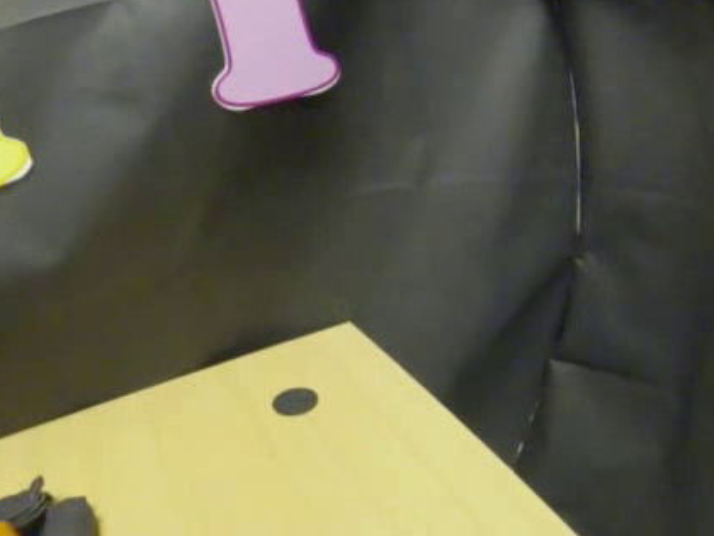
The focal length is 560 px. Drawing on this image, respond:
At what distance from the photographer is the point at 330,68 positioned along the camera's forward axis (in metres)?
0.662

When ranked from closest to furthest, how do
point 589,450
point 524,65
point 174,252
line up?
point 174,252, point 524,65, point 589,450

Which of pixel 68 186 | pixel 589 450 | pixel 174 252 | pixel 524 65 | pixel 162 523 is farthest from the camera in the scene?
pixel 589 450

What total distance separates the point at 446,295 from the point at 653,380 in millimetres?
397

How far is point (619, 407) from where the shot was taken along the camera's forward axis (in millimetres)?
869

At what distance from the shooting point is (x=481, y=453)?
1.693 ft

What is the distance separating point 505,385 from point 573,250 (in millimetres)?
283

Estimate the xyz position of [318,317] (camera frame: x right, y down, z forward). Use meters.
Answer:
(-0.054, 0.080, 0.783)

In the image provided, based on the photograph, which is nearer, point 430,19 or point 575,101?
point 430,19

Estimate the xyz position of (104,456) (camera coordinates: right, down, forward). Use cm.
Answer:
(-29.3, 24.2, 55.5)

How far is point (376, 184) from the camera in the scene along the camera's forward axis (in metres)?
0.749

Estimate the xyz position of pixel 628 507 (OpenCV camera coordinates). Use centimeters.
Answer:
(55.3, 46.5, 88.2)

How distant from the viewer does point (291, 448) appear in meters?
0.545

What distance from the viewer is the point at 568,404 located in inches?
36.59

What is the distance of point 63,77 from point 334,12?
336 mm

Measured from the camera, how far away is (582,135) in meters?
0.814

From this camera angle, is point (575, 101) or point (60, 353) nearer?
point (60, 353)

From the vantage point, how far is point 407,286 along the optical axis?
80.7cm

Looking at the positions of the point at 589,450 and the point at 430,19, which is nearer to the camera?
the point at 430,19

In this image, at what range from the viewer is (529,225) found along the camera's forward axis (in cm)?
82.2

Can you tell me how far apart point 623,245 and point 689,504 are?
52.5 cm

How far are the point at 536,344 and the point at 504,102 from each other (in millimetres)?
444

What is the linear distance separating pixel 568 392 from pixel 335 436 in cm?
55.1
